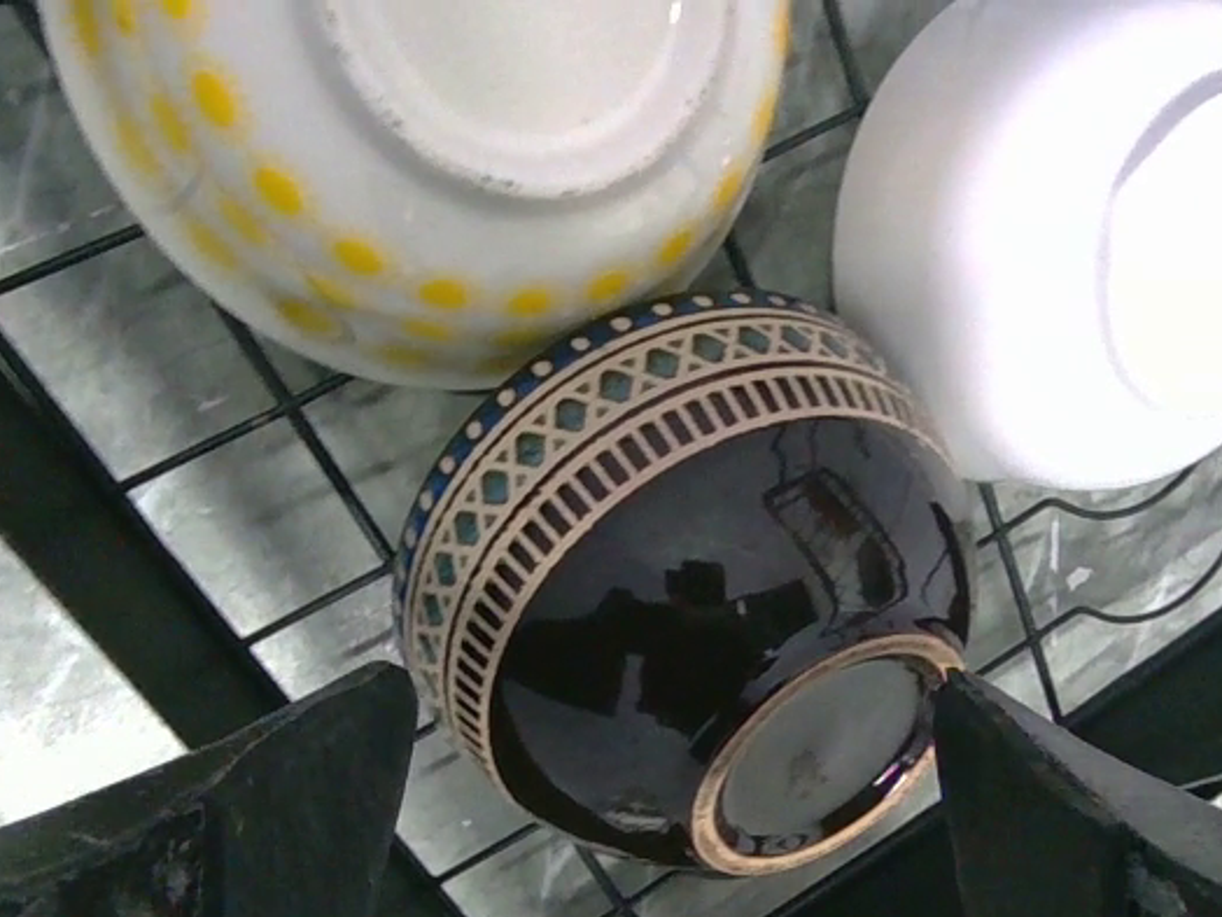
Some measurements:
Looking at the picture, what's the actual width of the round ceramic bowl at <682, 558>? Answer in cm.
roughly 9.1 centimeters
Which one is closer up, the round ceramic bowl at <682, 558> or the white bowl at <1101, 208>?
the round ceramic bowl
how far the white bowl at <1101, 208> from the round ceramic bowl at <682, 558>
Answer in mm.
roughly 104 millimeters
